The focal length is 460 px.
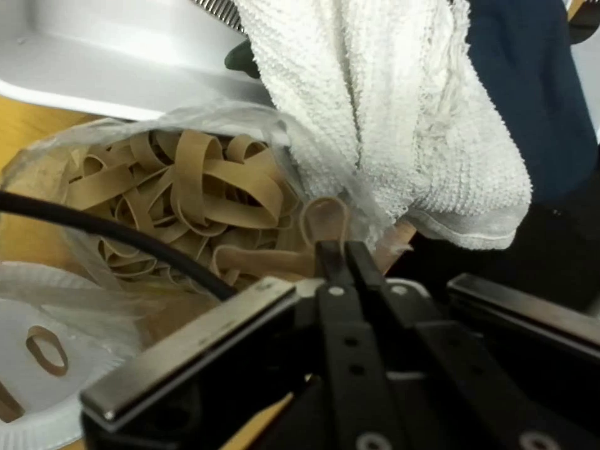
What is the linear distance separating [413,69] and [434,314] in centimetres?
18.4

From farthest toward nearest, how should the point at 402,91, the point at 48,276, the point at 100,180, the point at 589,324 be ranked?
the point at 48,276, the point at 402,91, the point at 100,180, the point at 589,324

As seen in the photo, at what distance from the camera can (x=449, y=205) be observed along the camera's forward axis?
0.293 meters

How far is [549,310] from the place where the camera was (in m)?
0.124

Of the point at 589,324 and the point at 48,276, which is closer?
the point at 589,324

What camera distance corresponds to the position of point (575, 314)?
0.401 feet

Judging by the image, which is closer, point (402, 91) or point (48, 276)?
point (402, 91)

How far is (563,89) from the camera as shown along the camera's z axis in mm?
325

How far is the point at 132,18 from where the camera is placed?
1.059 ft

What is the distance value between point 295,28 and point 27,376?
1.276 feet

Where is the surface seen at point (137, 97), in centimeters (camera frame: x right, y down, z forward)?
(-8.1, -6.4, 22.5)

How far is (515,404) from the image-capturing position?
8.1 centimetres

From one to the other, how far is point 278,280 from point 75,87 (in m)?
0.149

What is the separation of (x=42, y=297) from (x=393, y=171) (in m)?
0.305

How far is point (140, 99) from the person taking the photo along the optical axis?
227mm

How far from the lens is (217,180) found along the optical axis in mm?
226

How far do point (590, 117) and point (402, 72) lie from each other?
14.4 cm

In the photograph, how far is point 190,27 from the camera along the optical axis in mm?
341

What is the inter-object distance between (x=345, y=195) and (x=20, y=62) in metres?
0.179

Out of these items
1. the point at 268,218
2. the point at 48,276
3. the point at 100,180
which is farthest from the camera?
the point at 48,276

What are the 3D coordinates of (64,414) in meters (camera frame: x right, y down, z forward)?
(-0.235, 0.189, 0.440)

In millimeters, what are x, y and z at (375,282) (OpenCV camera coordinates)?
(22, 17, 135)

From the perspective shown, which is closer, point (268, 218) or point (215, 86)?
point (268, 218)
